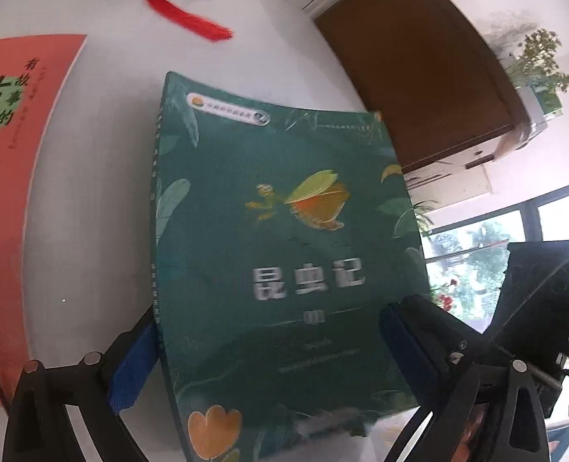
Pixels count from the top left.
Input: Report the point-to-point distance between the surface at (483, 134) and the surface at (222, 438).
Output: about 16.7 in
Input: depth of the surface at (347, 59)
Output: about 14.8 in
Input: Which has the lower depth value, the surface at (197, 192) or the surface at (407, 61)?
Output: the surface at (197, 192)
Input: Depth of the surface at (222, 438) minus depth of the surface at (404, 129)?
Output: about -10.0 in
